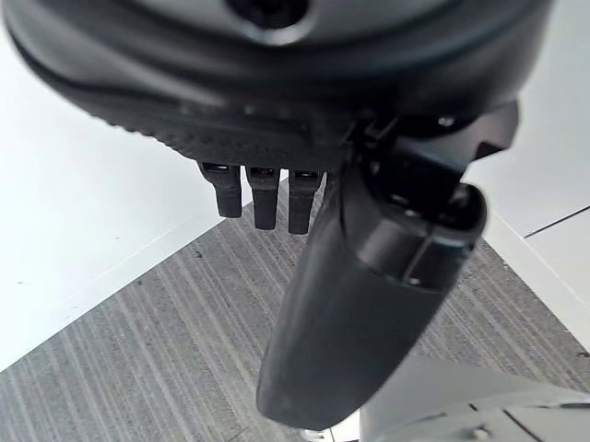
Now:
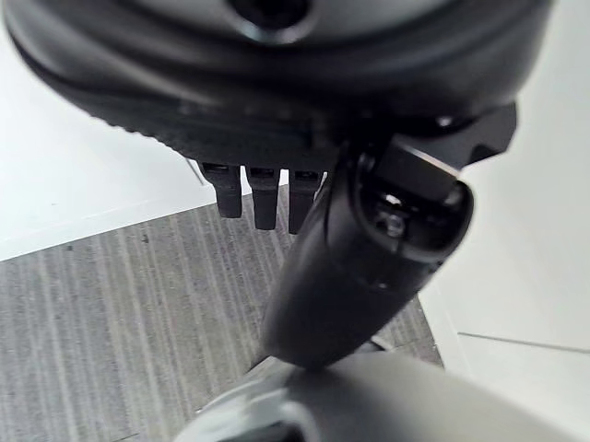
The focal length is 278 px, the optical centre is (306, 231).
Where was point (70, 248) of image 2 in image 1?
[140, 282]
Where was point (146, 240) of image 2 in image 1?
[199, 256]
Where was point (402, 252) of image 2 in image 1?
on the gripper
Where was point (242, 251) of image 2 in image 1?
[285, 238]
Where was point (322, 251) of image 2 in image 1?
on the gripper
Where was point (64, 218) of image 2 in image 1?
[129, 254]
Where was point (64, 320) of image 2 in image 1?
[154, 345]
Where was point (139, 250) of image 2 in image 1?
[197, 265]
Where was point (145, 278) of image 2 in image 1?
[209, 288]
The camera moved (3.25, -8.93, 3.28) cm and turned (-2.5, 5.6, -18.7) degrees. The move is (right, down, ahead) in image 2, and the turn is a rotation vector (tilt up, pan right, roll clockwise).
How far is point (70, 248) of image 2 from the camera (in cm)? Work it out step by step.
Match in image 1: (140, 282)
Lens distortion: small
Corrected for the turn = (140, 282) rotated by (2.5, -5.6, 18.7) degrees = (95, 209)
Disparity in y = 209 − 248 = -39 px
Pixels from centre = 209 − 231 = -22 px
Depth = (focal length × move down − pixels from centre × move ahead) ÷ disparity = (278 × (-8.93) − (-22) × 3.28) ÷ (-39) = (-2482.54 − (-72.16)) ÷ (-39) = -2410.38 ÷ (-39) = 61.8 cm
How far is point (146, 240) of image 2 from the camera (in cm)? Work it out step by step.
Match in image 1: (199, 256)
Lens distortion: small
Corrected for the turn = (199, 256) rotated by (2.5, -5.6, 18.7) degrees = (166, 203)
Disparity in y = 203 − 240 = -37 px
Pixels from centre = 203 − 231 = -28 px
Depth = (focal length × move down − pixels from centre × move ahead) ÷ disparity = (278 × (-8.93) − (-28) × 3.28) ÷ (-37) = (-2482.54 − (-91.84)) ÷ (-37) = -2390.7 ÷ (-37) = 64.6 cm
